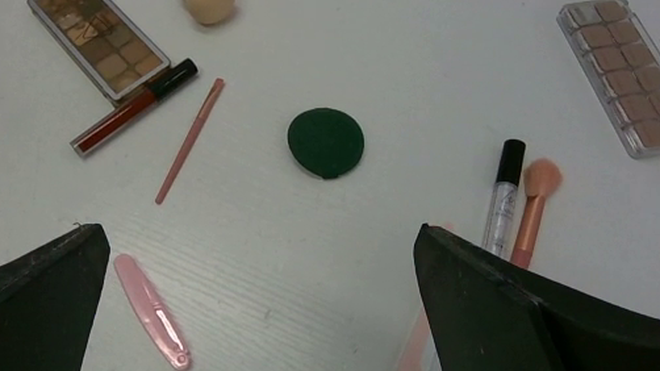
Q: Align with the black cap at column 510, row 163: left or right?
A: right
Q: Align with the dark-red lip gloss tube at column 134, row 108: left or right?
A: left
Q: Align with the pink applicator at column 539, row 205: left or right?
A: right
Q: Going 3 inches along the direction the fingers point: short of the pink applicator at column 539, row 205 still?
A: Yes
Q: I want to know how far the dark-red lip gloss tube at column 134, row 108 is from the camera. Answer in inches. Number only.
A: 14.2
